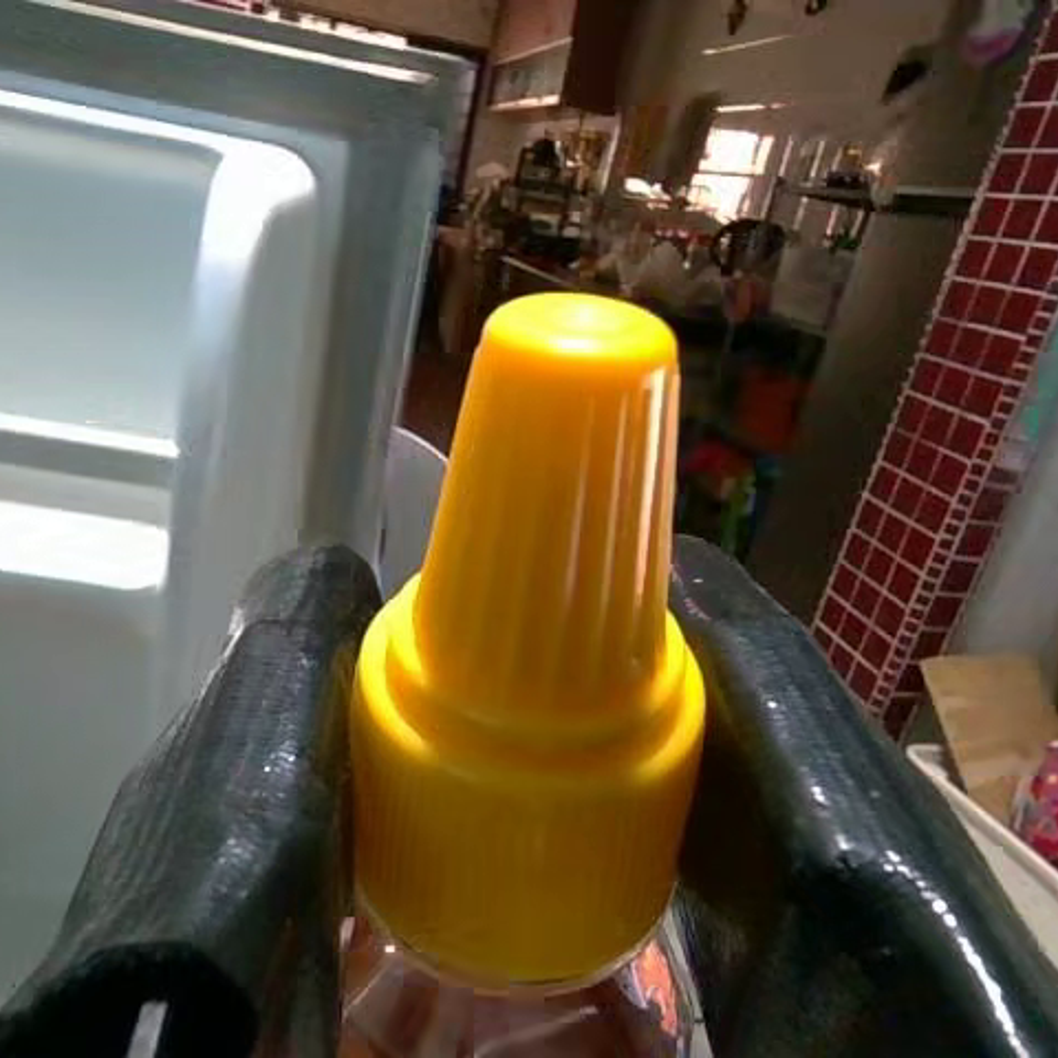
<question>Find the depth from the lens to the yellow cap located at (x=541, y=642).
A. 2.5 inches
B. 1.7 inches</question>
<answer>A</answer>
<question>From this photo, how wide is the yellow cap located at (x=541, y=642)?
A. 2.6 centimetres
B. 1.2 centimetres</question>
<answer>A</answer>
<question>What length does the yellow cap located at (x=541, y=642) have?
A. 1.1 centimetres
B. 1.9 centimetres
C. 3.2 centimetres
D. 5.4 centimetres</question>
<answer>D</answer>
